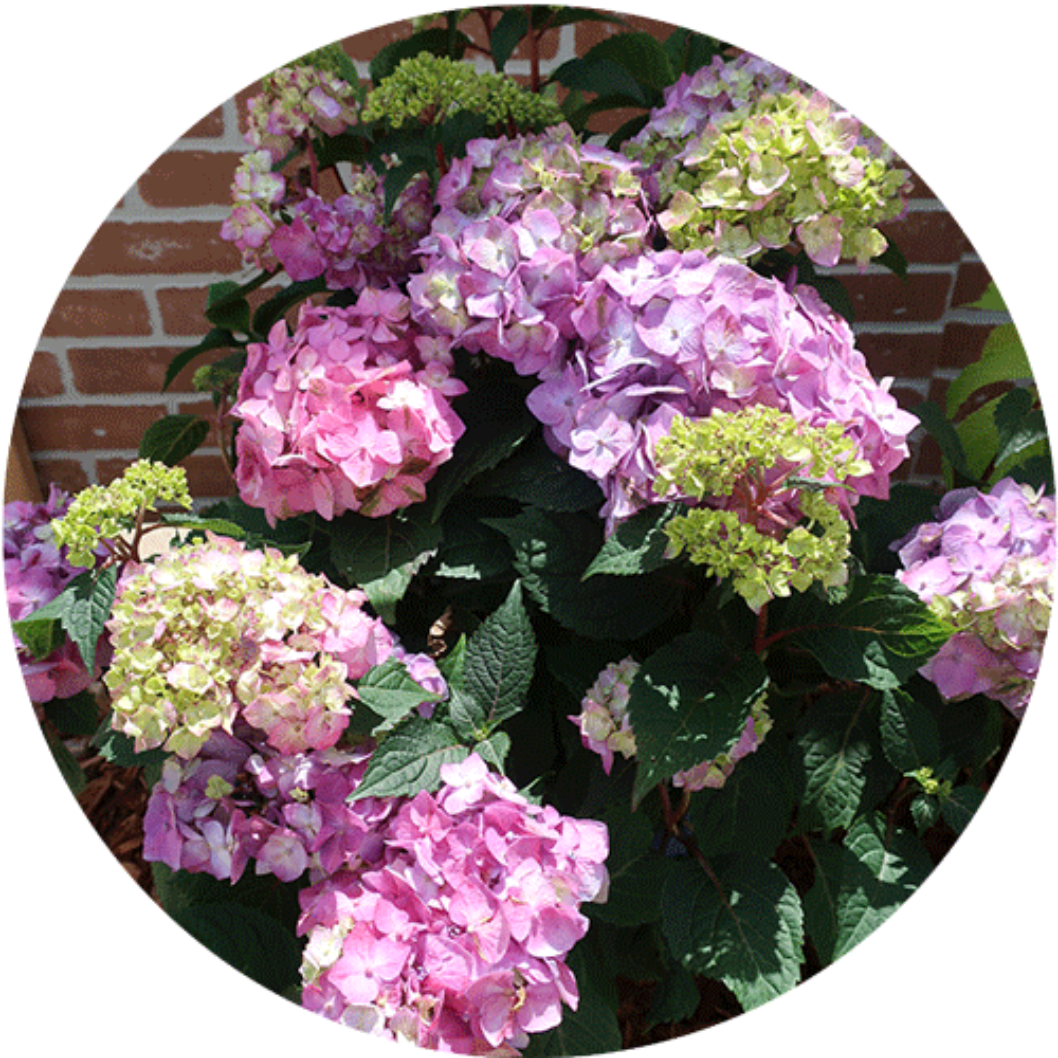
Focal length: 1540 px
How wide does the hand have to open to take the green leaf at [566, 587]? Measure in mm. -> I'd say 71 millimeters.
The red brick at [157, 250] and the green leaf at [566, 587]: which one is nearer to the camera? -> Going with the green leaf.
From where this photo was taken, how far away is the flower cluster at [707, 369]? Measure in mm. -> About 1009 millimeters from the camera.
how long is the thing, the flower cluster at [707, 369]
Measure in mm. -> Probably 230 millimeters.
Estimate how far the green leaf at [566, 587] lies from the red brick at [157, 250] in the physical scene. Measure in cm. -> It's about 76.0 centimeters.
